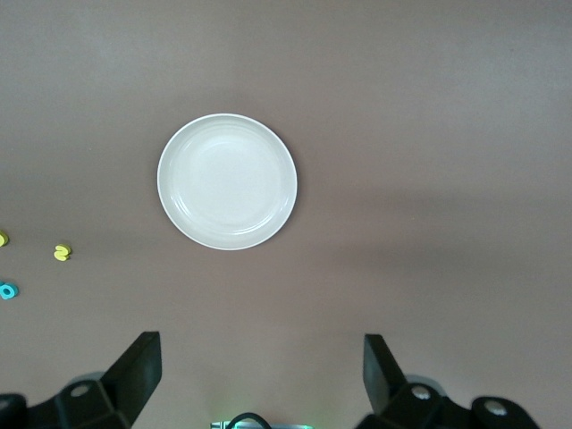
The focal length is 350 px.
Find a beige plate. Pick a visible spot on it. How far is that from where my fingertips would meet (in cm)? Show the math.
Where the fingertips would meet: at (265, 341), depth ≈ 16.4 cm
Beige plate: at (227, 181), depth ≈ 51.3 cm
Ahead = object depth - fingertip depth = 51.3 - 16.4 = 34.9 cm
Right of the fingertips ≈ -7.9 cm
Down from the fingertips ≈ -11.0 cm
Total distance = sqrt(ahead^2 + right^2 + down^2) = sqrt(34.9^2 + (-7.9)^2 + (-11.0)^2) = 37.4 cm
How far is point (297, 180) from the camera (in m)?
0.52
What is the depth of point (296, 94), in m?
0.48
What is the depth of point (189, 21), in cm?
45.5
